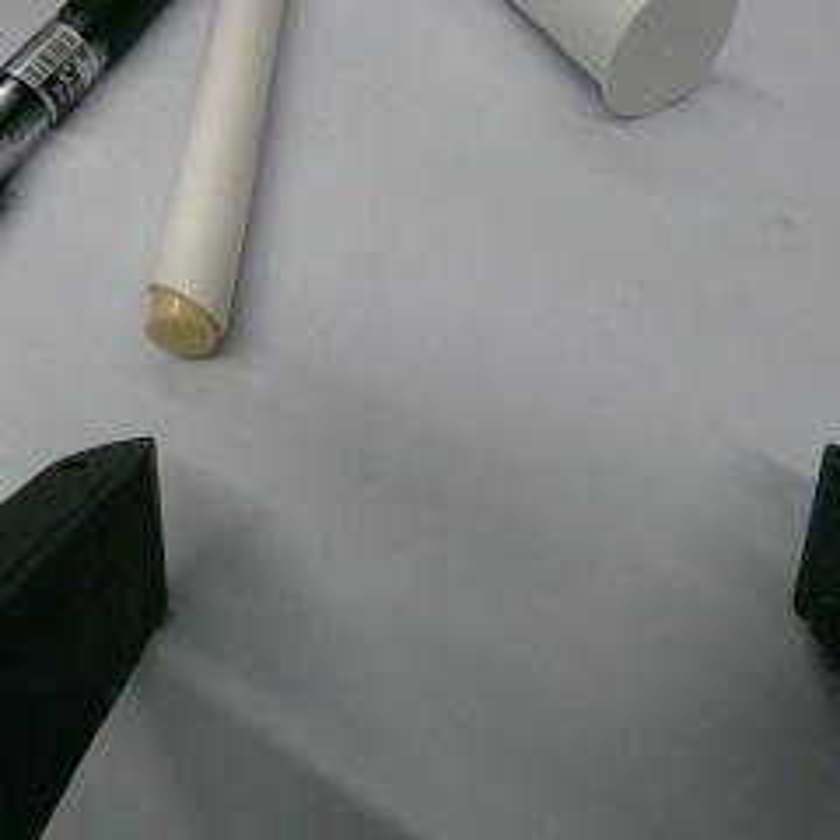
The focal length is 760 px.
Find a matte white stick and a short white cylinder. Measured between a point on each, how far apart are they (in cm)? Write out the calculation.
Matte white stick: pixel (201, 236), depth: about 11.5 cm
Short white cylinder: pixel (645, 43), depth: about 12.9 cm
Difference in the image plane: about 8.0 cm
Depth difference = 12.9 - 11.5 = 1.4 cm
Straight-line distance = sqrt(difference in the image plane^2 + depth difference^2) = sqrt(8.0^2 + 1.4^2) = 8.1 cm
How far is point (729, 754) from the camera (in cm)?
9.1
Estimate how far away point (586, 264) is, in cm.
12.7
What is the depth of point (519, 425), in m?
0.11
